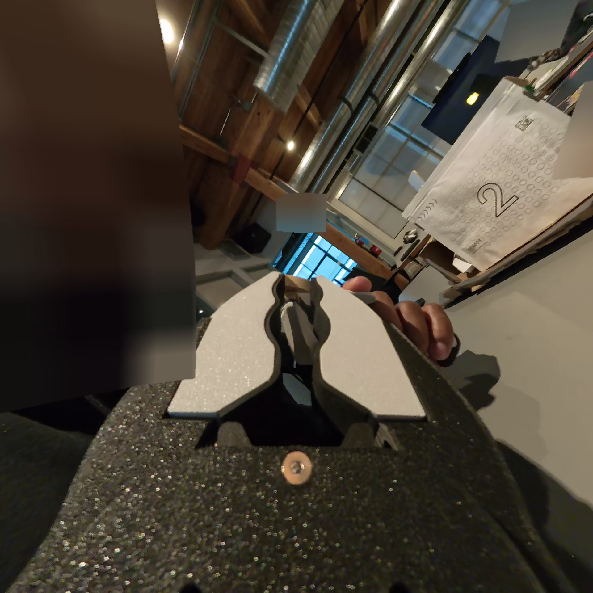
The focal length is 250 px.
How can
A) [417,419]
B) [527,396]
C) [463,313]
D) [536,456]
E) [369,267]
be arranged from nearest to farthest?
[417,419]
[536,456]
[527,396]
[463,313]
[369,267]

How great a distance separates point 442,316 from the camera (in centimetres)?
19.7

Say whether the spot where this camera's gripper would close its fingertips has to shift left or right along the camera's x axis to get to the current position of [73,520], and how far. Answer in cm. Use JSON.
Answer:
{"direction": "left", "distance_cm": 4.1}

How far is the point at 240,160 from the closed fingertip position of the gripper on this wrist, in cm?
359.9

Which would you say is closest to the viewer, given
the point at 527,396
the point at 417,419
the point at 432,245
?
the point at 417,419

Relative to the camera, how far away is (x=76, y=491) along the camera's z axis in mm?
49

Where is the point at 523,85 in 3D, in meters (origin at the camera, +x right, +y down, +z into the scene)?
(2.222, -2.065, 2.434)

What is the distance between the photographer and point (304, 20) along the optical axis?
2146 mm

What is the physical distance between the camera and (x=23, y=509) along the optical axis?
161 mm

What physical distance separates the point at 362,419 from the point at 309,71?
15.628 feet

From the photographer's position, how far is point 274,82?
7.621 feet

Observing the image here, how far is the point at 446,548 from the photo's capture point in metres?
0.04

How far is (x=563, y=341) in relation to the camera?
17.0cm

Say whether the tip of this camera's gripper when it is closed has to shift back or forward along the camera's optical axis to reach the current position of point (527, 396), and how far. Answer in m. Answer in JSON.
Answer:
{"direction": "forward", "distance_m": 0.021}

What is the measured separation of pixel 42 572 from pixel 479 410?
0.24 m

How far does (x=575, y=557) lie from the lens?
9.9 centimetres

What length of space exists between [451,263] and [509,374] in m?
0.27

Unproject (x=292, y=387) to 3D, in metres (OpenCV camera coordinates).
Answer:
(-0.012, 0.250, 0.686)

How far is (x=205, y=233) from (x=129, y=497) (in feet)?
13.04

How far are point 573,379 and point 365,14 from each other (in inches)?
209.05

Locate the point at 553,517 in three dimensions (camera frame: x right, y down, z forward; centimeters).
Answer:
(11.7, 10.0, 11.3)

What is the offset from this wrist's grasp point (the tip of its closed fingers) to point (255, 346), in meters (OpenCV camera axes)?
(-0.014, 0.026, -0.061)

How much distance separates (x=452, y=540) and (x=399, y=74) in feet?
21.95

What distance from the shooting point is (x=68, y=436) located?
0.21m

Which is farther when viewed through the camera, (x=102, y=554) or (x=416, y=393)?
(x=416, y=393)

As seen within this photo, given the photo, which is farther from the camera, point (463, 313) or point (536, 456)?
point (463, 313)
